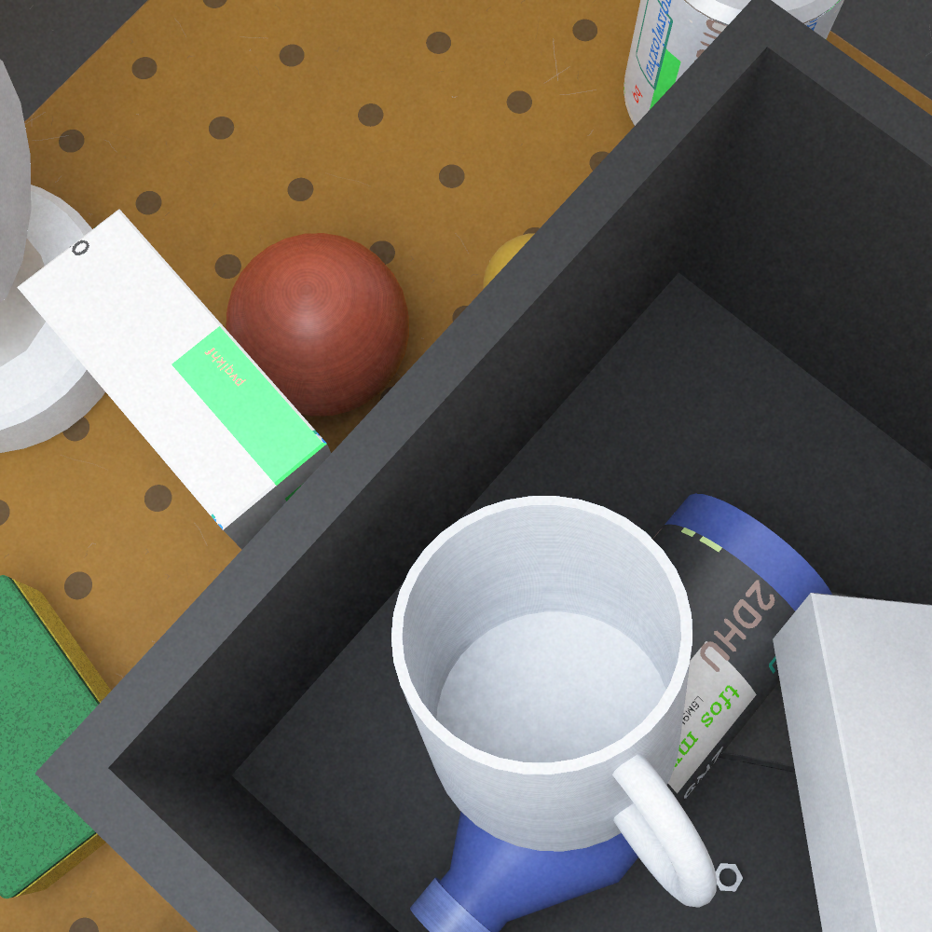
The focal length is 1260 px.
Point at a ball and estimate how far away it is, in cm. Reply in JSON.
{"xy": [321, 321], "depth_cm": 45.8}
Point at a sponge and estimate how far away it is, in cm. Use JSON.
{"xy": [31, 732], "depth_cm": 45.1}
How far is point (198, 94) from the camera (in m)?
0.558
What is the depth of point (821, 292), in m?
0.461
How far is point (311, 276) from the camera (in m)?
0.460
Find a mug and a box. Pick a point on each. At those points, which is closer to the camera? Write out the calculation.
Mug: at (555, 680), depth: about 41.4 cm
Box: at (178, 376), depth: about 35.3 cm
Compare the depths: 35.3 < 41.4
Closer: box
